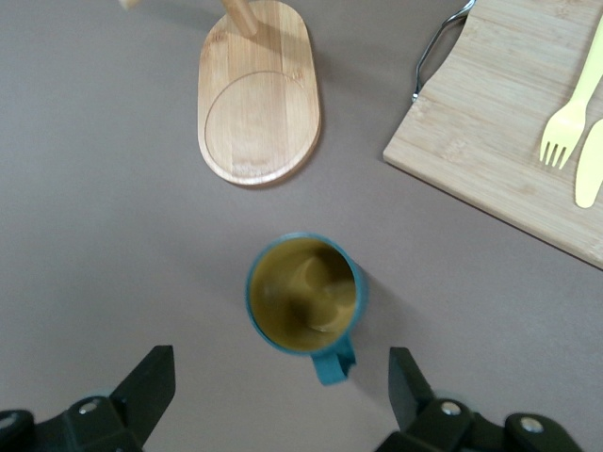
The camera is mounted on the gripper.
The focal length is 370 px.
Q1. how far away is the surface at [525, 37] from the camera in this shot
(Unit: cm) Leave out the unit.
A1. 32.0

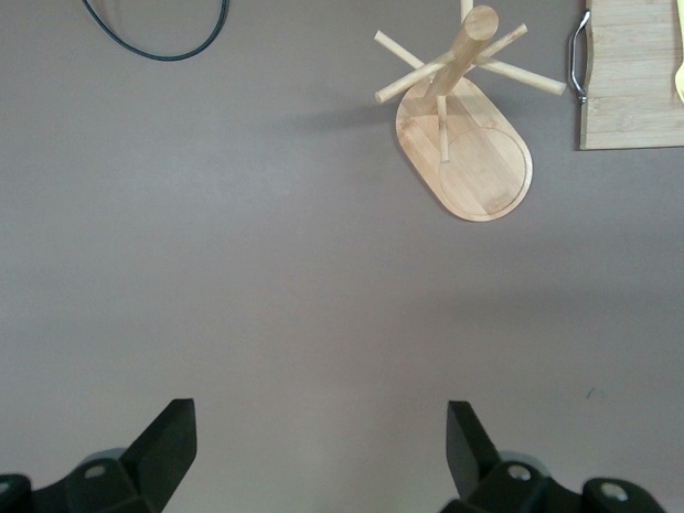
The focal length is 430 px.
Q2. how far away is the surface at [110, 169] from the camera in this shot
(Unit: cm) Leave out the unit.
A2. 63.4

